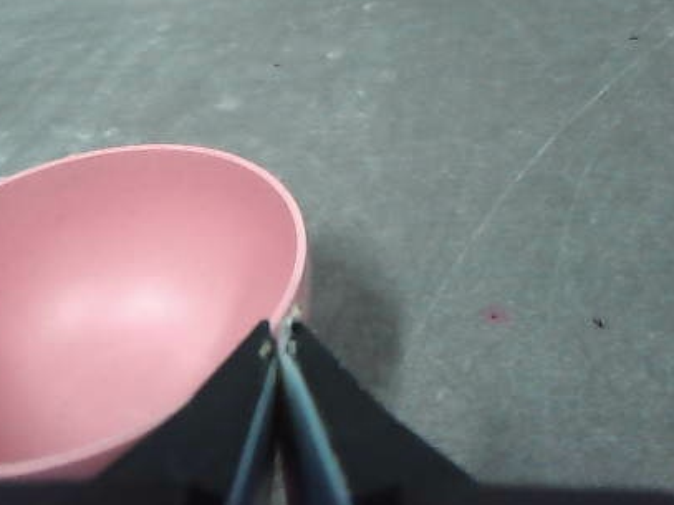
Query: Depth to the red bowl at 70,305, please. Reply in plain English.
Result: It's about 27.7cm away.
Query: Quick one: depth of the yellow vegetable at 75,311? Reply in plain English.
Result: I can't tell, because I don't see any yellow vegetable.
